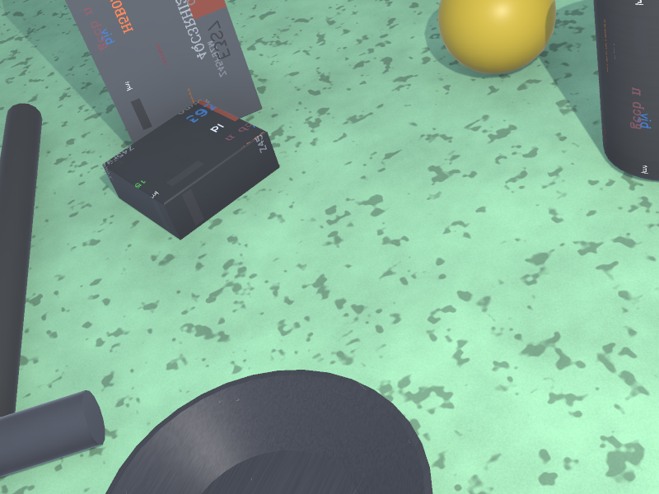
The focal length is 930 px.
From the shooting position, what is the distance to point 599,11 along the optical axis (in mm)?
443

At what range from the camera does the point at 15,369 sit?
479 millimetres

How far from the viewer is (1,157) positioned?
0.62 metres

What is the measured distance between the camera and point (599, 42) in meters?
0.46

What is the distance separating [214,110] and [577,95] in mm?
223

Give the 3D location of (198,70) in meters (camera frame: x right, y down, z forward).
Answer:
(-0.084, -0.113, 0.600)

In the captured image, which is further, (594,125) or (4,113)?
(4,113)

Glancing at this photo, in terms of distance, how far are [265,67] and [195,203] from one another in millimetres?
169

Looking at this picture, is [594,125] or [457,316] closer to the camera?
[457,316]

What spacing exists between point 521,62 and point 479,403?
0.812 feet

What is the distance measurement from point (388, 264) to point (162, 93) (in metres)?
0.21

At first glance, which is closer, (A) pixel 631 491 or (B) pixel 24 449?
(A) pixel 631 491

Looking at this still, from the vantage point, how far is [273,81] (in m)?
0.66

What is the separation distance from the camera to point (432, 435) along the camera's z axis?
40.3cm

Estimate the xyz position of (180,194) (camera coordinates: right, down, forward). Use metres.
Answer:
(-0.085, -0.030, 0.534)

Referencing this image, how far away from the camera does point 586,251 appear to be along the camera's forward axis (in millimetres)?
461

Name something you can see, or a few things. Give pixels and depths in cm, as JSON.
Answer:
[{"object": "box", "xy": [192, 167], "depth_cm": 54.9}]

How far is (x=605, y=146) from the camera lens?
19.63 inches
